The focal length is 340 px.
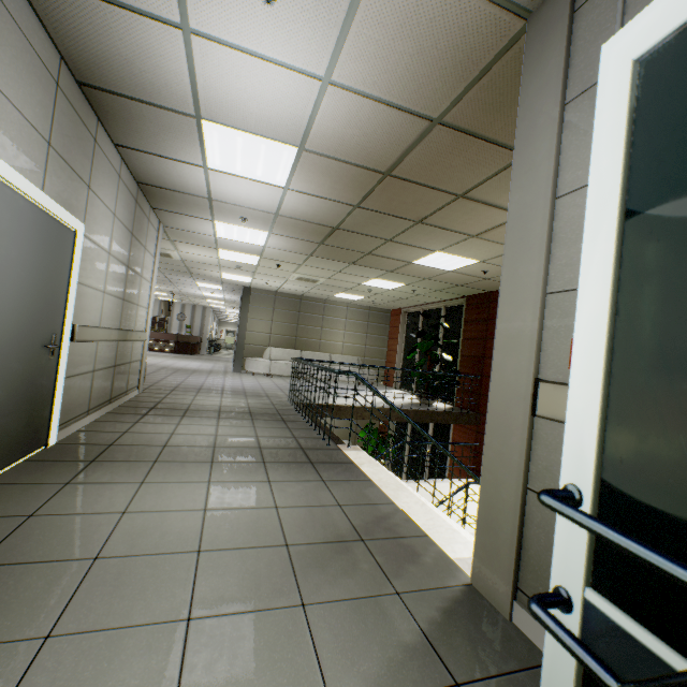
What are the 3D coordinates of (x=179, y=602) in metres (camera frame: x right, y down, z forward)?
(-0.74, 1.18, 1.56)

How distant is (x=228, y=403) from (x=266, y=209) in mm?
3598

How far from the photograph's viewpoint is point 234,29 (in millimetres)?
2314

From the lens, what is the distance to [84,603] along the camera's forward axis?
1.49 meters

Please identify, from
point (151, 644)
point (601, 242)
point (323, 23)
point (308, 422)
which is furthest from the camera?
point (308, 422)

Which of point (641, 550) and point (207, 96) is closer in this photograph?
point (641, 550)

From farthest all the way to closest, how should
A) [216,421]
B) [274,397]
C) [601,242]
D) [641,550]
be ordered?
[274,397], [216,421], [601,242], [641,550]

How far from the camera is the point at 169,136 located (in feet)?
12.0

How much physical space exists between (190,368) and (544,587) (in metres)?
12.7

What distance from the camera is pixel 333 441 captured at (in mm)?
4637

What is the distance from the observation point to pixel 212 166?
13.8 feet

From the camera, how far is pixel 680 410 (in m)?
0.58

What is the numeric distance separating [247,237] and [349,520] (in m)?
5.93

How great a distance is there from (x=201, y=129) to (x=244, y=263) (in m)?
5.88

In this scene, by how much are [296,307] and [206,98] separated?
10712mm

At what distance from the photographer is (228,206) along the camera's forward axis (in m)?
5.41

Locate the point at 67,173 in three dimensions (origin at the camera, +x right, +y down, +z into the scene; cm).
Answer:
(-245, -151, 305)

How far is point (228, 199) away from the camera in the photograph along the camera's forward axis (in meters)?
5.12

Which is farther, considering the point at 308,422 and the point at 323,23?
the point at 308,422

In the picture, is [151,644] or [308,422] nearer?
[151,644]

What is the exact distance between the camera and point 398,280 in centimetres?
921

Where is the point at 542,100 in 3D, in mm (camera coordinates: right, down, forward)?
(1076, -1313, 1855)

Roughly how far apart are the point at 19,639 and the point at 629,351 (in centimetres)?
218
